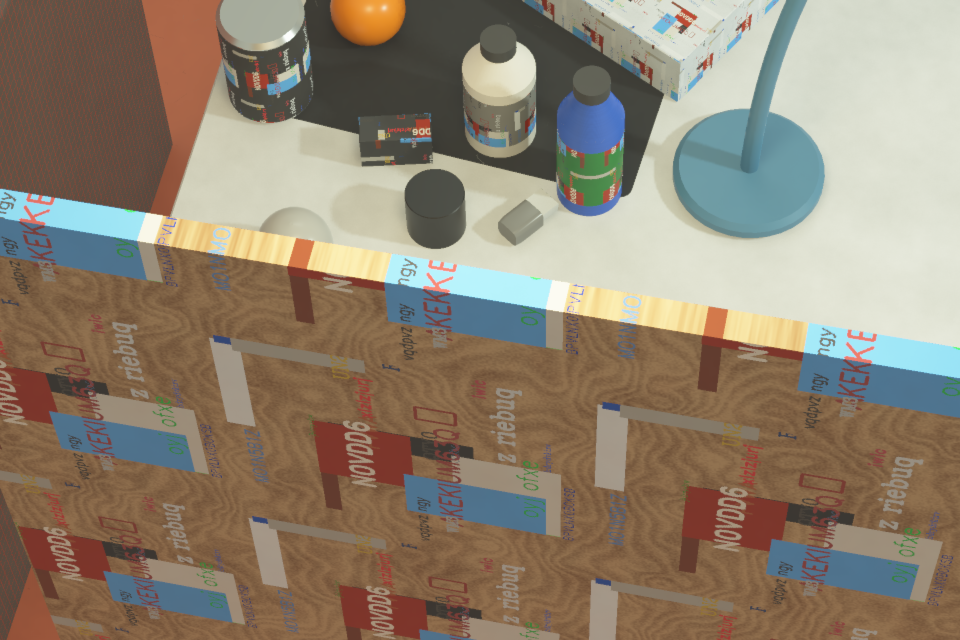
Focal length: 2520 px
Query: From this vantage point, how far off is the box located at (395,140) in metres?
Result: Approx. 2.11 m
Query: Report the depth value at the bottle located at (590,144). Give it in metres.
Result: Approx. 2.02 m
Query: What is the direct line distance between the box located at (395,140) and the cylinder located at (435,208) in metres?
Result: Approx. 0.08 m
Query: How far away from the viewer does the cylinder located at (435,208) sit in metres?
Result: Approx. 2.06 m
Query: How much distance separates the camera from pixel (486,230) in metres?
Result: Approx. 2.10 m
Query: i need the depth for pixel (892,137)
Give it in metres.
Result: Approx. 2.14 m
